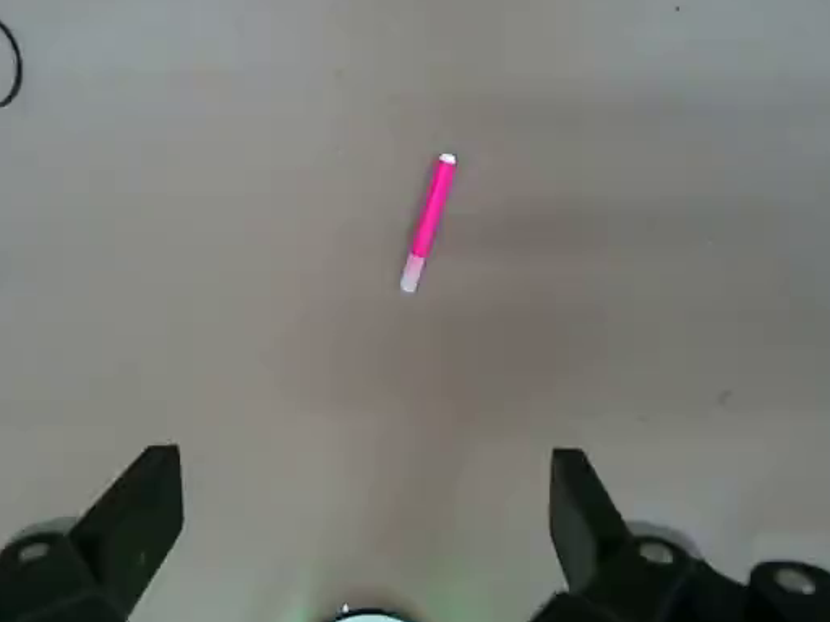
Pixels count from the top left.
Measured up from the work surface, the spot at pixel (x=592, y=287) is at 0.0 cm.
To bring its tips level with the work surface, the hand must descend 42.7 cm.
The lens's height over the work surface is 56.3 cm.
